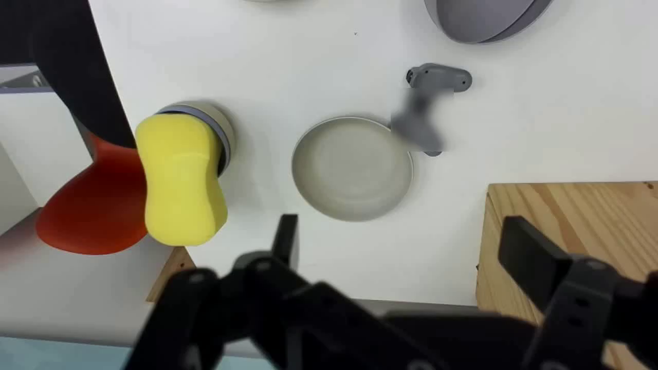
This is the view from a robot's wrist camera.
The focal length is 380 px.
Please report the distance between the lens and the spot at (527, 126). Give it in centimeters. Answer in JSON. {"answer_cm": 65.4}
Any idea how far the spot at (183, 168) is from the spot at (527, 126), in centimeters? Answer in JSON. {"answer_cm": 58.8}
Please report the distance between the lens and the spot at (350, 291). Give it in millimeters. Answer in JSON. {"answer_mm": 958}
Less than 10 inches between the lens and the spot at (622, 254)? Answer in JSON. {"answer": false}
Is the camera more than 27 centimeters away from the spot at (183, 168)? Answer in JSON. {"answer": true}
